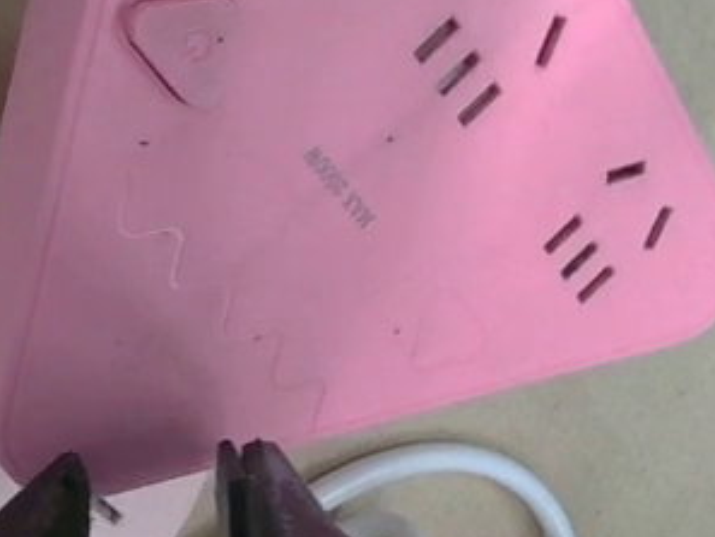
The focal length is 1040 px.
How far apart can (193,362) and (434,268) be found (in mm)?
41

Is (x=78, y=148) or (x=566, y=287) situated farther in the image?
(x=566, y=287)

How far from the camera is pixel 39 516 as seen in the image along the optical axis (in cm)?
10.9

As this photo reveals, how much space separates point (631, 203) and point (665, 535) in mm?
169

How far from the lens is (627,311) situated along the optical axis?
18.5 cm

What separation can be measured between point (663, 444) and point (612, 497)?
0.068 ft

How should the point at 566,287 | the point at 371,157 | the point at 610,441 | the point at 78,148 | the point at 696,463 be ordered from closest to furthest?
the point at 78,148, the point at 371,157, the point at 566,287, the point at 610,441, the point at 696,463

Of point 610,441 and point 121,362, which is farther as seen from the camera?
point 610,441

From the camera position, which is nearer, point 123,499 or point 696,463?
point 123,499

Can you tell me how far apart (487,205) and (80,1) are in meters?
0.070

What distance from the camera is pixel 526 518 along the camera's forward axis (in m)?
0.281

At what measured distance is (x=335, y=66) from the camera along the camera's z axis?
14.5cm

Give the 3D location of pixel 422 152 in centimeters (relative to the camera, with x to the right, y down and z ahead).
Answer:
(0.9, -1.7, 15.6)

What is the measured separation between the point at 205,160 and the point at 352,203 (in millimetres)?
25

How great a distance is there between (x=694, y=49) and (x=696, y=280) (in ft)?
0.319

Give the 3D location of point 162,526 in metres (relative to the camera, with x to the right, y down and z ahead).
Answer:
(-0.036, 0.048, 0.188)

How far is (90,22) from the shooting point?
126 mm

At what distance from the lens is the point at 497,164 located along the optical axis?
0.535 ft

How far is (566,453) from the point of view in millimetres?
283

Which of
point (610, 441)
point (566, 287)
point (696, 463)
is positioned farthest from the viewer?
point (696, 463)

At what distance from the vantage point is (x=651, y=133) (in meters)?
0.174

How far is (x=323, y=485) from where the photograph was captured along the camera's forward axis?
0.779ft

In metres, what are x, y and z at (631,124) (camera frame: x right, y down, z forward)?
(0.043, -0.023, 0.171)
